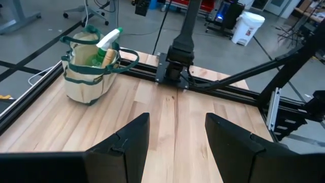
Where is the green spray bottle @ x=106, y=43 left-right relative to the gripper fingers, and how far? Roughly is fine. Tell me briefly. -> About 168 millimeters to the left.
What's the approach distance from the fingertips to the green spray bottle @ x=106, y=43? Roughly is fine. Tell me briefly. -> The green spray bottle @ x=106, y=43: 368 millimeters.
